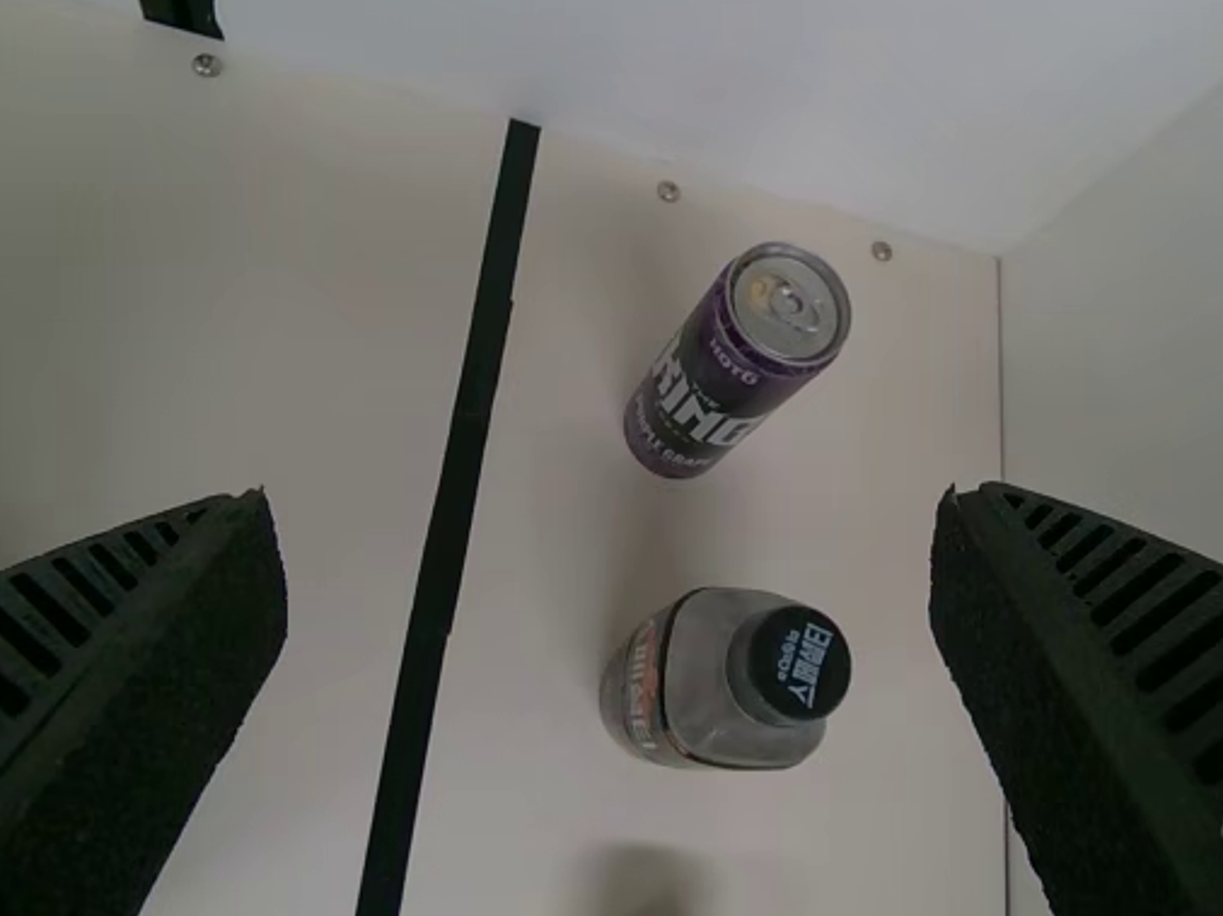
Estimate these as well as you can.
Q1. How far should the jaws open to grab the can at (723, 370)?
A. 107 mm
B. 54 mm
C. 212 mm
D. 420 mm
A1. B.

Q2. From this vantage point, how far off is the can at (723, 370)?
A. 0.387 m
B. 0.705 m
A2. A.

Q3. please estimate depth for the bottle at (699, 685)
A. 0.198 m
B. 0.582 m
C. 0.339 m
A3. C.

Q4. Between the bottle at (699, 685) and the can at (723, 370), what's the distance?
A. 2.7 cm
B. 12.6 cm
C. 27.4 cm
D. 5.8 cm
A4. B.

